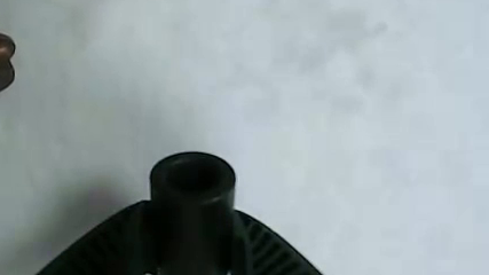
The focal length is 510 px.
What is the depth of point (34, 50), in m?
0.14
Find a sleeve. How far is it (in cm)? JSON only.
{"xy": [192, 253], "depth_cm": 12.0}
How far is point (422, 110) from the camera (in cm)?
15.4
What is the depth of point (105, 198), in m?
0.14
